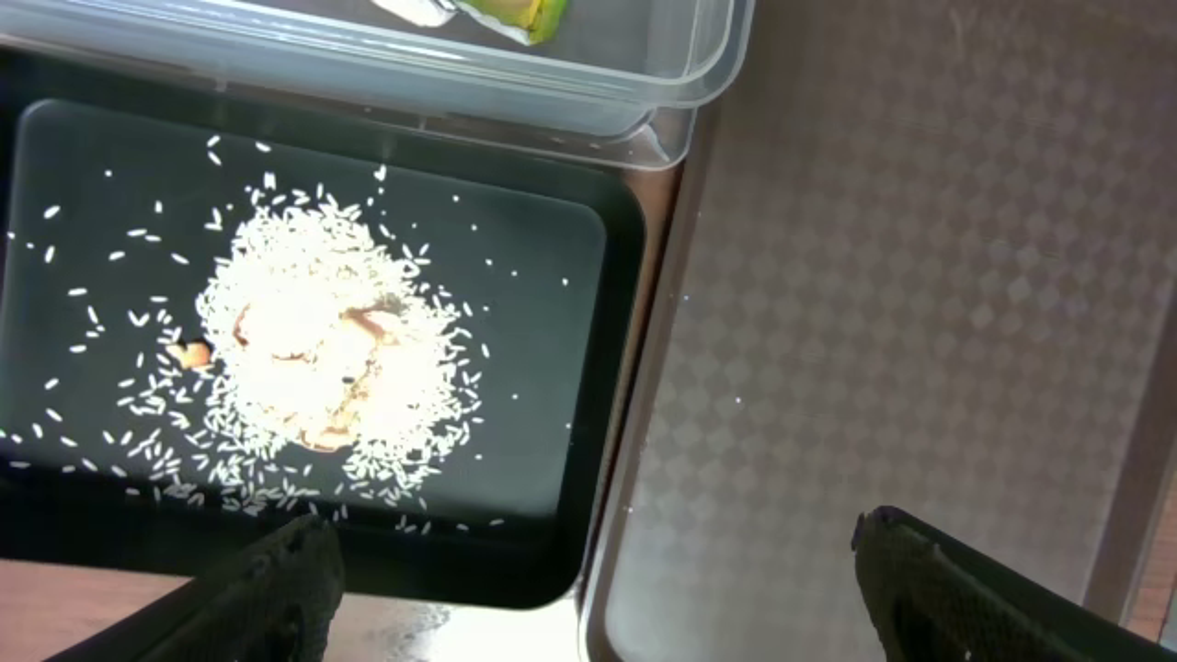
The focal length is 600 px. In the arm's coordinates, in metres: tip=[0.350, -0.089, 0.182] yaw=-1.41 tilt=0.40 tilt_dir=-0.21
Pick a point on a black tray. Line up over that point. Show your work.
Black tray: pixel (96, 122)
Going straight down, the gripper lands at: (529, 370)
Error right in the image ≈ -0.179 m
Error up in the image ≈ 0.107 m
Image right, in the arm's axes = (cos(yaw), sin(yaw)) = (cos(-1.41), sin(-1.41)) = (0.160, -0.987)
Image up, in the arm's axes = (-sin(yaw), cos(yaw)) = (0.987, 0.160)
Move = error right * image right + error up * image up = -0.179 * (0.160, -0.987) + 0.107 * (0.987, 0.160) = (0.077, 0.194) m
Target = tip + move = (0.350, -0.089) + (0.077, 0.194) = (0.427, 0.105) m
Distance to move = sqrt(0.077^2 + 0.194^2) = 0.209 m
Lined up to begin with (within 0.02 m)? 0.209 >= 0.02, so no
